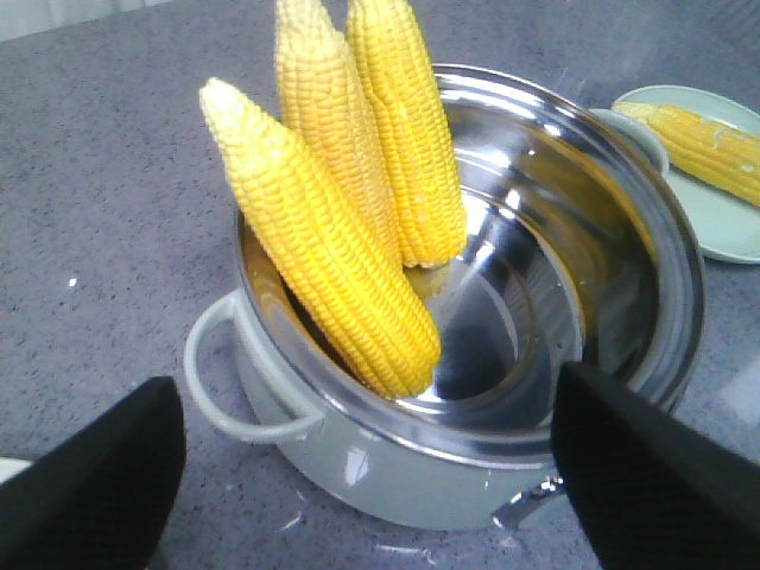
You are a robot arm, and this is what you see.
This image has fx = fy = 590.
Query: With respect to the gripper, is the pot located on the left or on the right?
Result: right
Query: Find the left/right offset of the corn at column 358, row 296 relative to the tips of the gripper. [m]
Result: left: 0.002
Query: How far forward is the pot, measured from the fingertips along where the gripper points? [m] Leave out the unit.
Result: 0.236
